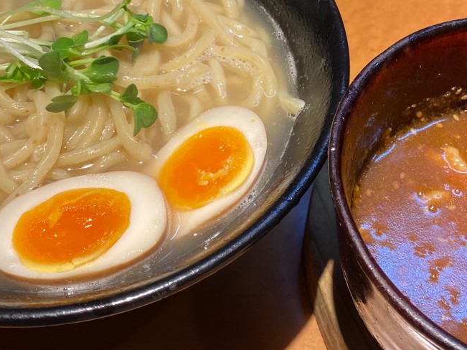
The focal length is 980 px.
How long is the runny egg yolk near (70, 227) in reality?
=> Approximately 3.6 cm
